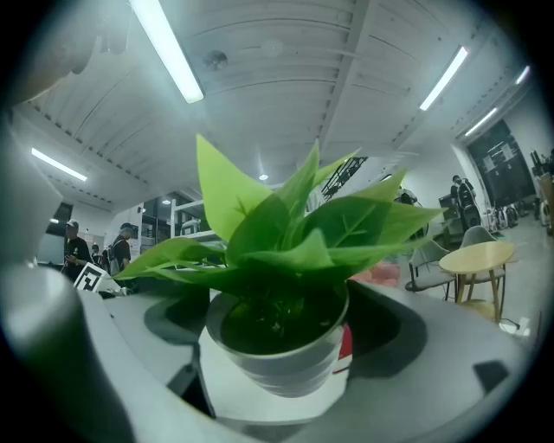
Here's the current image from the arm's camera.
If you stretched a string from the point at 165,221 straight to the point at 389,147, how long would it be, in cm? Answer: Roughly 810.3 cm.
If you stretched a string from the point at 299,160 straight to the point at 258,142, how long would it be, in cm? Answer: Roughly 80.8 cm.
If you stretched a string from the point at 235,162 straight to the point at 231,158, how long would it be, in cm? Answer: Roughly 9.2 cm.
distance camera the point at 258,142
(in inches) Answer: Roughly 80.9 in.
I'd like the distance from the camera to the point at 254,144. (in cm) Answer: Roughly 207.0 cm.
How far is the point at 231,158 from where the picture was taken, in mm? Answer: Roughly 2261 mm.
